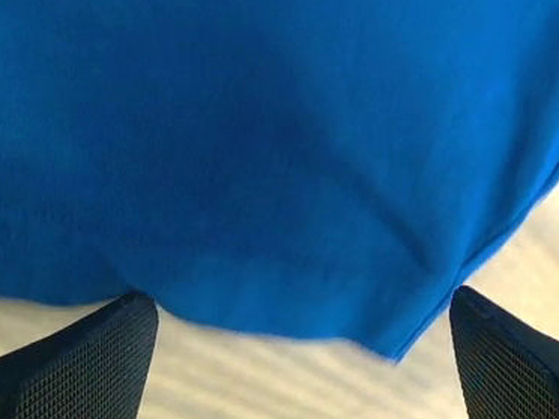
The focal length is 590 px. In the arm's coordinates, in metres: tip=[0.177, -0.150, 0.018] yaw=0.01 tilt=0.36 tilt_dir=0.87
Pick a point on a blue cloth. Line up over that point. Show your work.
Blue cloth: pixel (266, 95)
Spot straight below the gripper: (290, 281)
Gap right in the image ≈ -0.002 m
Gap up in the image ≈ 0.053 m
Image right, in the arm's axes = (cos(yaw), sin(yaw)) = (cos(0.01), sin(0.01)) = (1.000, 0.010)
Image up, in the arm's axes = (-sin(yaw), cos(yaw)) = (-0.010, 1.000)
Move = gap right · image right + gap up · image up = -0.002 · (1.000, 0.010) + 0.053 · (-0.010, 1.000) = (-0.003, 0.053) m
Target = tip + move = (0.177, -0.150) + (-0.003, 0.053) = (0.174, -0.097) m
Distance to move = √((-0.003)² + 0.053²) = 0.053 m
Lined up to begin with (within 0.02 m)? 0.053 ≥ 0.02, so no
